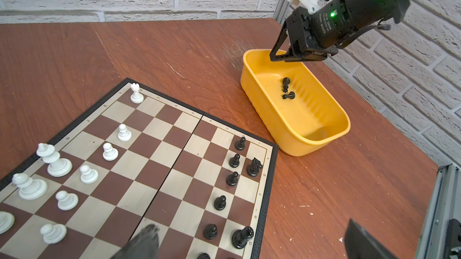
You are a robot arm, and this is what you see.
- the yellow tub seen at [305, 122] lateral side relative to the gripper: right
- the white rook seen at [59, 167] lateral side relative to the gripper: left
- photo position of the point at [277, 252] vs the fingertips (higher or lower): lower
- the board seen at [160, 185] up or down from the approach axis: down
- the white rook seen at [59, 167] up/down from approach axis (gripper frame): 0.05 meters down
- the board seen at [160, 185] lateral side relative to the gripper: left
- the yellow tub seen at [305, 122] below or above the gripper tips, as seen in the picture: above
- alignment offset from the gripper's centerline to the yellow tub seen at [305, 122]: 0.13 meters to the right, 0.11 meters down
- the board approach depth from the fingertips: 0.13 meters
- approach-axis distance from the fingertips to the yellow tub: 0.33 meters
